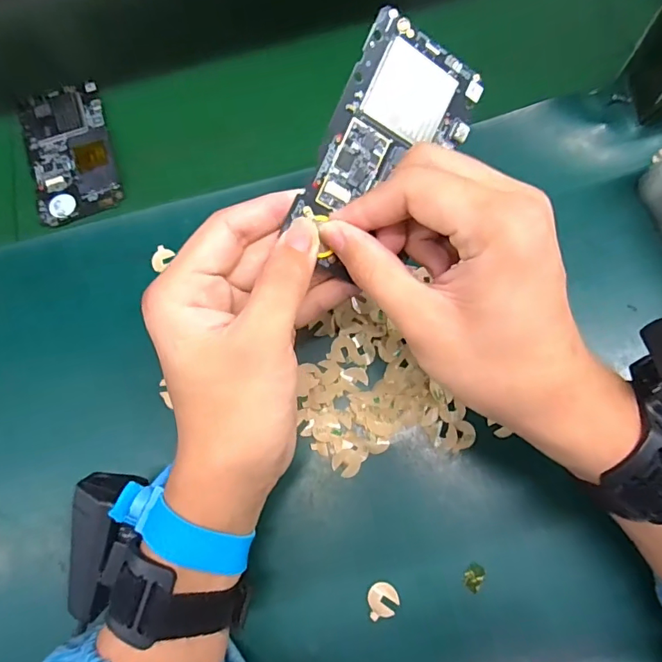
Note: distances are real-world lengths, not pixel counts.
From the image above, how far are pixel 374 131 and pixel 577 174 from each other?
184 millimetres

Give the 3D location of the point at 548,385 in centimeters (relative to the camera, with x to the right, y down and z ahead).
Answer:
(9.1, 2.3, 20.6)

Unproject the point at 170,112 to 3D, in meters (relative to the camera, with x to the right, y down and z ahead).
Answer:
(-0.131, -0.178, 0.401)

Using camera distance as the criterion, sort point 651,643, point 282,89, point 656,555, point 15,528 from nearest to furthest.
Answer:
point 656,555
point 651,643
point 15,528
point 282,89

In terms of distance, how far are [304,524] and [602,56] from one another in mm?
455

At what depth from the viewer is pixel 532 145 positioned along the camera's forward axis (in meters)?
0.353

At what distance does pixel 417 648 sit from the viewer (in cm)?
27.1

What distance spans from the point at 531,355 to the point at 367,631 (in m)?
0.186

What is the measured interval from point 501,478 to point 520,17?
42.3 centimetres

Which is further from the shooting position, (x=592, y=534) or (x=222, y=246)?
(x=592, y=534)

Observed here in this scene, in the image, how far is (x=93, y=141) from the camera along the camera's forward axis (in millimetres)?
383

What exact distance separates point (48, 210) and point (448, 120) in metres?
0.300

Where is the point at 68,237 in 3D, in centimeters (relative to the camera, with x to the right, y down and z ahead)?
(-18.9, -6.7, 35.4)

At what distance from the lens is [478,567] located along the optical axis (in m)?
0.283

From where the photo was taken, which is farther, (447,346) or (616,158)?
(616,158)

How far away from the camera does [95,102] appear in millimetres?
397

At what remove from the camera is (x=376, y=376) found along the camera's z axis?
0.316 m

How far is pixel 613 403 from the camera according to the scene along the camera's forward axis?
215mm

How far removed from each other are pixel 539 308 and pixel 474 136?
0.701ft

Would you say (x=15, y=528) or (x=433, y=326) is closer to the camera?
(x=433, y=326)

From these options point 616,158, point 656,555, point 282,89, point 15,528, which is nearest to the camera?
point 656,555

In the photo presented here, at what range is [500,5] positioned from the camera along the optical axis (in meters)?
0.467

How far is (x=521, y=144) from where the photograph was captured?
1.162 feet
